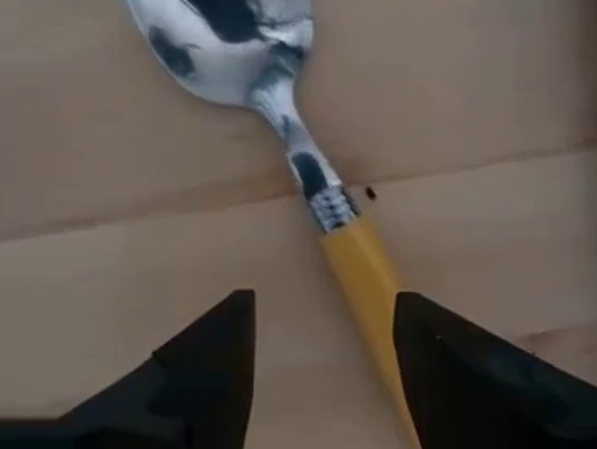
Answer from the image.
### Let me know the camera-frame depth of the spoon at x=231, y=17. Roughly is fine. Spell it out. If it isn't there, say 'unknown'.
twelve centimetres

